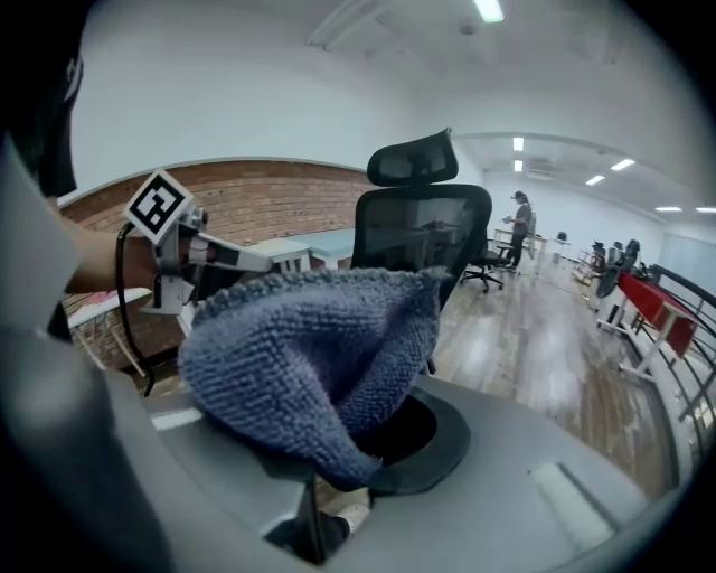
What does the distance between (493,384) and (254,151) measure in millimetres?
2402

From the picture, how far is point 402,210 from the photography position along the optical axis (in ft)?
1.739

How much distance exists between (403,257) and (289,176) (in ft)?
4.675

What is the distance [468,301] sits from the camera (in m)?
1.778

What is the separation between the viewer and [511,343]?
1138mm

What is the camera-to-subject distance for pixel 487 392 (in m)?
0.807

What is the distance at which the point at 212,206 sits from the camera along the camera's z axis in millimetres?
987

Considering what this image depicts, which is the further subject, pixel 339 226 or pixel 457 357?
pixel 339 226

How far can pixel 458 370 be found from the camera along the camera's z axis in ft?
3.233

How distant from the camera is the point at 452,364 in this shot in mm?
1043

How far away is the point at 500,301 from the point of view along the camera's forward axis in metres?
1.730

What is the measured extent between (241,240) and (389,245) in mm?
1281

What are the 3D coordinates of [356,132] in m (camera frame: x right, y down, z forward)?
(-0.036, -1.641, 1.447)

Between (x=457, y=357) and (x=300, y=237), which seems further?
(x=300, y=237)

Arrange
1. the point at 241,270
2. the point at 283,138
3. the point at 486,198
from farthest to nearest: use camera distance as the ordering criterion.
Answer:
the point at 283,138 > the point at 486,198 > the point at 241,270

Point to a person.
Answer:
(524, 221)

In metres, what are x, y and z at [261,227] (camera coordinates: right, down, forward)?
(-0.846, -0.500, 1.295)

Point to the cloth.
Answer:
(313, 351)

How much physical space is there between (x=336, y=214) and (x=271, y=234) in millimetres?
729
